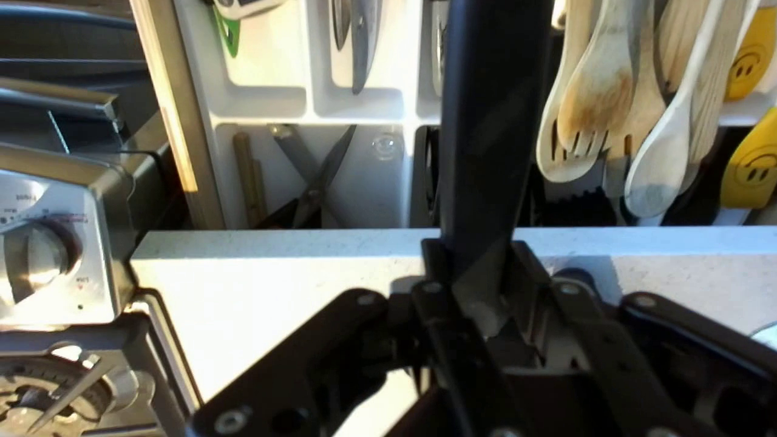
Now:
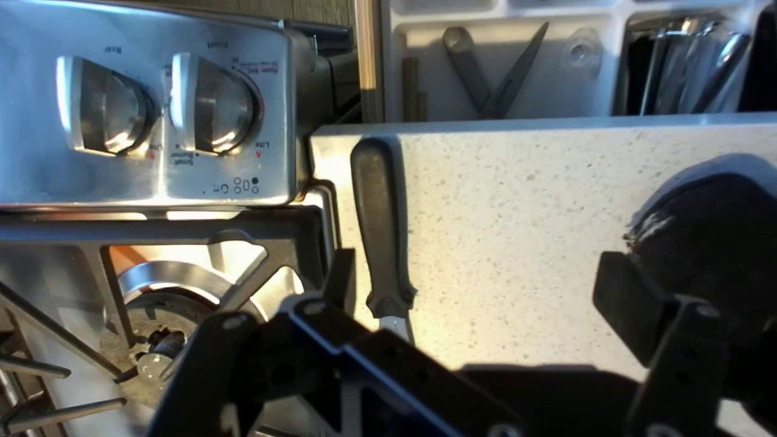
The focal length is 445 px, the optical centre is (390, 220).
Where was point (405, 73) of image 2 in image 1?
[236, 148]
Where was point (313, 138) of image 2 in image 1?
[133, 261]
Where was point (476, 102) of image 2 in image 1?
[304, 175]
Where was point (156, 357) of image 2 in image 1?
[24, 410]
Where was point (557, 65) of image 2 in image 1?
[369, 150]
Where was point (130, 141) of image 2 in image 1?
out of view
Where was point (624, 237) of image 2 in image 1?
hidden
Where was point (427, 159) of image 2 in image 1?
[234, 276]
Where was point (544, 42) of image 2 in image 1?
[355, 136]
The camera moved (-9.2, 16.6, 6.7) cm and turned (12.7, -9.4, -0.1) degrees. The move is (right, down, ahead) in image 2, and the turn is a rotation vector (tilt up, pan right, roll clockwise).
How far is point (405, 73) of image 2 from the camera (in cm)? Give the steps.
Match in image 1: (236, 148)
Lens distortion: small
Without the rotation = (236, 148) rotated by (-12.7, 9.4, 0.1) degrees = (315, 248)
Parallax in y = 248 − 73 = 175 px
Pixels from centre = 248 − 220 = 28 px
Depth = (focal length × move down − pixels from centre × move ahead) ÷ parallax = (445 × 16.6 − 28 × 6.7) ÷ 175 = (7387 − 187.6) ÷ 175 = 7199.4 ÷ 175 = 41.1 cm
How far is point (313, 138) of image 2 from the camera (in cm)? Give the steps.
Match in image 1: (133, 261)
Lens distortion: small
Without the rotation = (133, 261) rotated by (-12.7, 9.4, 0.1) degrees = (214, 357)
Parallax in y = 357 − 138 = 219 px
Pixels from centre = 357 − 220 = 137 px
Depth = (focal length × move down − pixels from centre × move ahead) ÷ parallax = (445 × 16.6 − 137 × 6.7) ÷ 219 = (7387 − 917.9) ÷ 219 = 6469.1 ÷ 219 = 29.5 cm
